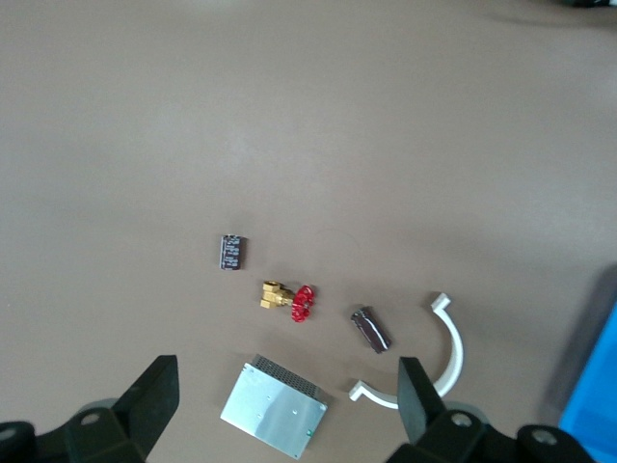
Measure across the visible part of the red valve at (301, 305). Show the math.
Physical span ≈ 5.1 cm
Endpoints: (296, 321), (309, 286)
Apparent span = √((309 - 296)² + (321 - 286)²) = 37 px
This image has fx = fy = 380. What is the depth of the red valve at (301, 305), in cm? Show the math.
Depth = focal length × physical span / apparent span = 380 × 5.1 / 37 = 52.4 cm
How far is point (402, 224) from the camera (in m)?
0.517
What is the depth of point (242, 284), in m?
0.557
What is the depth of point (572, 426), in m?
0.486
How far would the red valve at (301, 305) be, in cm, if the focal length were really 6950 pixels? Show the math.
Depth = focal length × physical span / apparent span = 6950 × 5.1 / 37 = 958.0 cm
